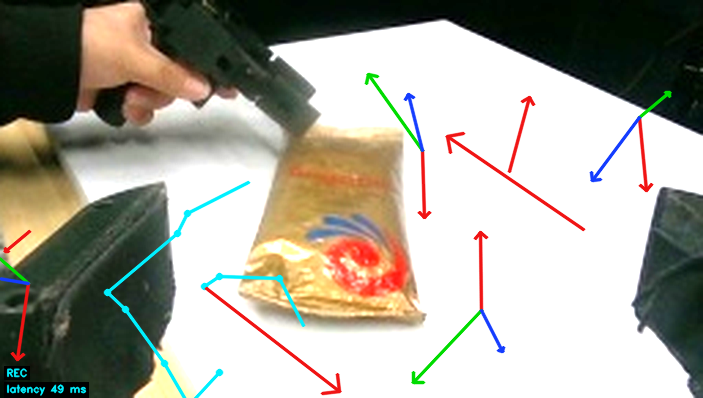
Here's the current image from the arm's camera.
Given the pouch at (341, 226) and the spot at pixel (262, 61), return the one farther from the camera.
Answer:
the spot at pixel (262, 61)
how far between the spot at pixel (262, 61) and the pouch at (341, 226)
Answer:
15.2 cm
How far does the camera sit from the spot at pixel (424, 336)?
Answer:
30.9 cm
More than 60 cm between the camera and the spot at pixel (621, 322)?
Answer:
no
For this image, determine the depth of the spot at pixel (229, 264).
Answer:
34.2 cm
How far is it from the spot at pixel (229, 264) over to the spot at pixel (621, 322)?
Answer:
22.1 cm
